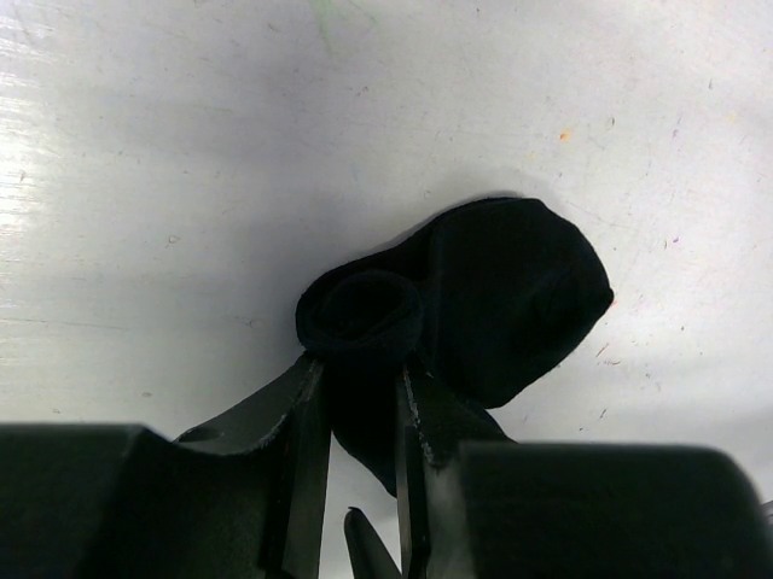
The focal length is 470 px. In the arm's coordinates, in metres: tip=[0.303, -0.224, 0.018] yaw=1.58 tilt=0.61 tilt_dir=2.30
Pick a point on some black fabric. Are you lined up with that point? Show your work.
Black fabric: pixel (495, 290)
Going straight down, the gripper lands at: (351, 331)
Offset right in the picture ≈ 0.051 m
Offset up in the picture ≈ 0.008 m
Picture right, in the arm's axes = (cos(yaw), sin(yaw)) = (cos(1.58), sin(1.58)) = (-0.009, 1.000)
Picture up, in the arm's axes = (-sin(yaw), cos(yaw)) = (-1.000, -0.009)
Move = offset right × picture right + offset up × picture up = 0.051 × (-0.009, 1.000) + 0.008 × (-1.000, -0.009) = (-0.008, 0.051) m
Goal = tip + move = (0.303, -0.224) + (-0.008, 0.051) = (0.295, -0.173) m
Distance to move = √((-0.008)² + 0.051²) = 0.052 m
Lined up (within 0.02 m)? 0.052 ≥ 0.02, so no
